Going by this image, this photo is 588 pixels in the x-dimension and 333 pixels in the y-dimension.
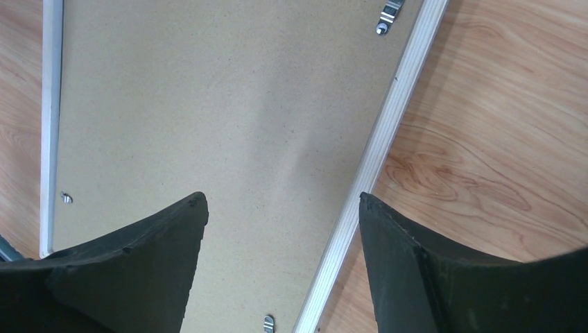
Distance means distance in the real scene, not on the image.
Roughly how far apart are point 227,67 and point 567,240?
24.5 cm

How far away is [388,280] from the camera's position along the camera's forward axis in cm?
10.0

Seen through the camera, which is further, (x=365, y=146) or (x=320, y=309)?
(x=320, y=309)

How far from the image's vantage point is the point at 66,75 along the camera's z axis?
12.01 inches

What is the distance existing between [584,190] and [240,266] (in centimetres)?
23.9

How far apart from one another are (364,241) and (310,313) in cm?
12.3

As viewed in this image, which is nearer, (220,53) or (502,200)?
(502,200)

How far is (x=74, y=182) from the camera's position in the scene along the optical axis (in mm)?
337

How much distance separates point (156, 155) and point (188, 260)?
0.184m

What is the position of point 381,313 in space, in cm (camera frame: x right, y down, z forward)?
(3.3, 5.5, 11.0)

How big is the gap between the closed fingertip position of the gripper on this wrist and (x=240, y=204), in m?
0.108

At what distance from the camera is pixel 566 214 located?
16.3cm

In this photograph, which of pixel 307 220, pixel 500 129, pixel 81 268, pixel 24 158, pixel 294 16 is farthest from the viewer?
pixel 24 158

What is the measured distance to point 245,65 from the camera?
8.83 inches

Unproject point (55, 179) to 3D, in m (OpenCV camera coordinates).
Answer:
(-0.274, 0.017, 0.343)

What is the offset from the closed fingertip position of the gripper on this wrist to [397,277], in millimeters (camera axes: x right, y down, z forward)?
(39, 17, -58)

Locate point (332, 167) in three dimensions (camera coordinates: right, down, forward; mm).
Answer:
(29, 2, 210)

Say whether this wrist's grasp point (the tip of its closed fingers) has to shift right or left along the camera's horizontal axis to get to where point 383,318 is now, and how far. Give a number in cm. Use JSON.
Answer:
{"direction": "right", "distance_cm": 3.9}

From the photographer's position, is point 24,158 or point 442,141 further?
point 24,158

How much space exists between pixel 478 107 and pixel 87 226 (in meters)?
0.399

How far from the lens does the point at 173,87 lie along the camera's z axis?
256mm

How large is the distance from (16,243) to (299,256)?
0.445m

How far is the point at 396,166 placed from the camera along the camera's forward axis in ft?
0.641

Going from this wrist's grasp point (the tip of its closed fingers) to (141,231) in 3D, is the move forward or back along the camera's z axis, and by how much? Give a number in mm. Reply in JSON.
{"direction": "back", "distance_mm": 55}

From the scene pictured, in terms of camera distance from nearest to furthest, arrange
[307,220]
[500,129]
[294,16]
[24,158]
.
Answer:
[500,129], [294,16], [307,220], [24,158]

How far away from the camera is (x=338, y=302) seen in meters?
0.229

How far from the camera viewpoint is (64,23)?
0.950 ft
